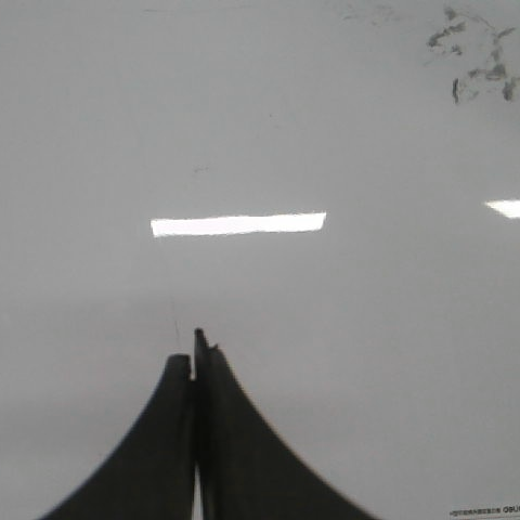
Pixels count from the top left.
**How do I reposition the tool tip sideways and up or down so it's aimed at the board near (9, 130)?**
Left by 11.2 cm and up by 2.4 cm

**What's the along-axis gap between the gripper tips and the board near (9, 130)?**
22.7 cm

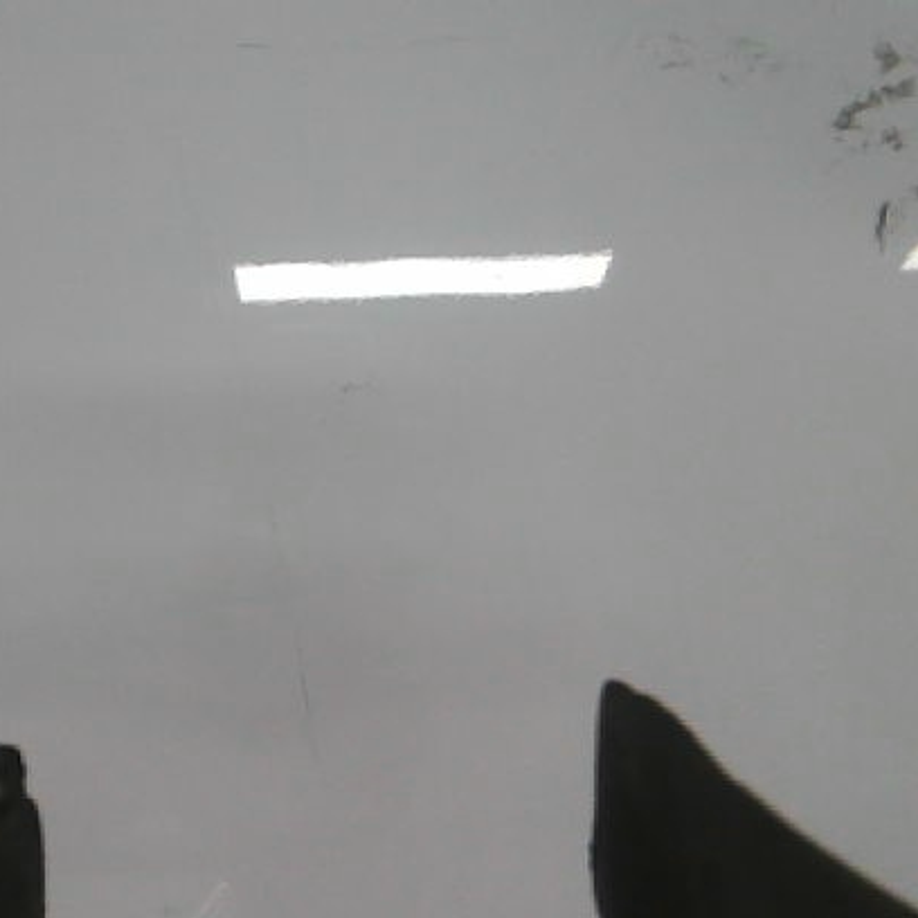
**What's the along-axis gap between the gripper tips and the whiteboard near (311, 520)?**
21.3 cm

